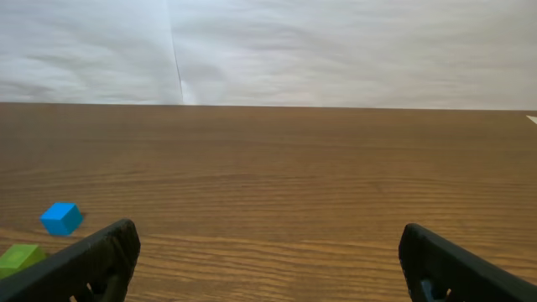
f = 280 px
- If the photo were flipped vertically, which side would the blue cube at x=61, y=219 be on, right or left?
= left
- Answer false or true: in the wrist camera view, the gripper is to the left of the green cube at x=18, y=257.
= false
